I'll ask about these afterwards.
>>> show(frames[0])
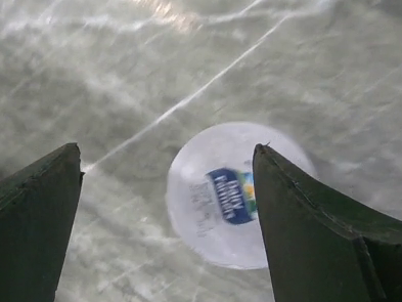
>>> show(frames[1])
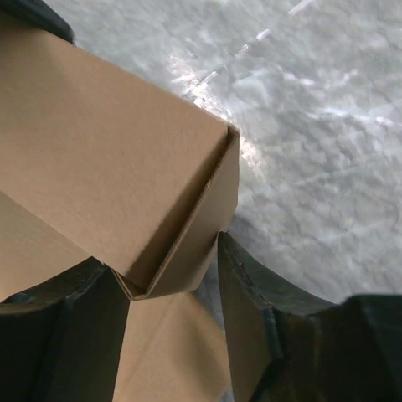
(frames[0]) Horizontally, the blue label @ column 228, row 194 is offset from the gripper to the right.
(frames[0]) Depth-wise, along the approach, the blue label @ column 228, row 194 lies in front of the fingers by 1.1 centimeters.
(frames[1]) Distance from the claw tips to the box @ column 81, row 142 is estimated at 7.3 centimeters.
